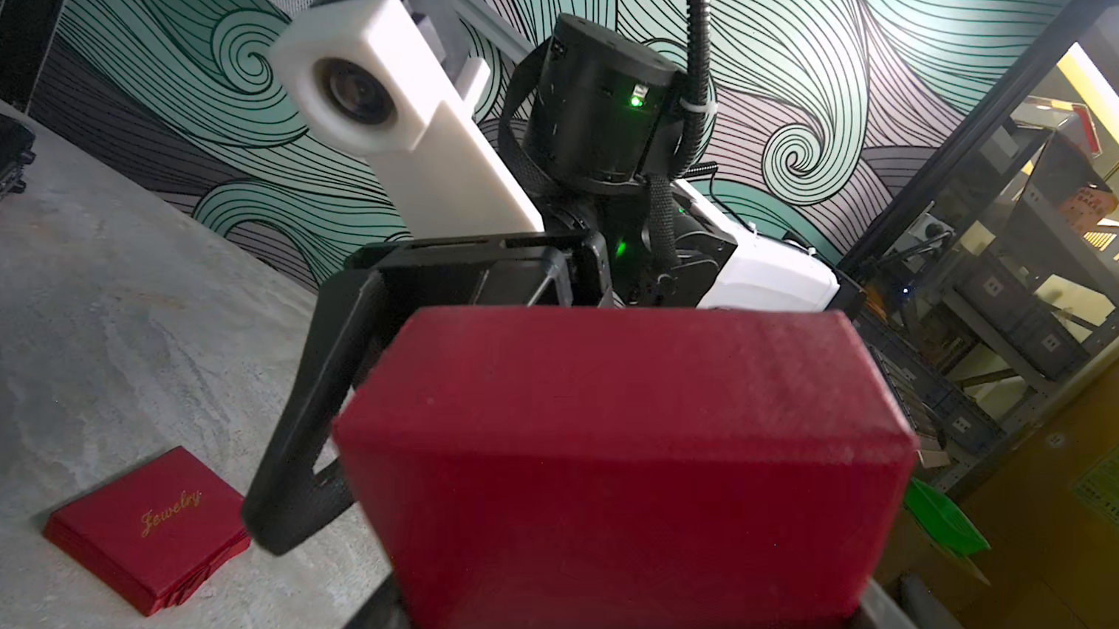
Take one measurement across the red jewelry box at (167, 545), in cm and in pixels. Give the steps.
Physical size ≈ 9.4 cm
Edges: (113, 481), (201, 584)
Size in the image = √((201 - 113)² + (584 - 481)²) = 135 px
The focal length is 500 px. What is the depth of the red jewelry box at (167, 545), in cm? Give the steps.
Distance = focal length · physical size / size in the image = 500 · 9.4 / 135 = 34.8 cm
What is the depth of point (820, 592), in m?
0.082
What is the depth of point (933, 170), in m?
0.697
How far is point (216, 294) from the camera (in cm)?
55.5
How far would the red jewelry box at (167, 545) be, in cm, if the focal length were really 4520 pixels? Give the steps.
Distance = focal length · physical size / size in the image = 4520 · 9.4 / 135 = 314.7 cm
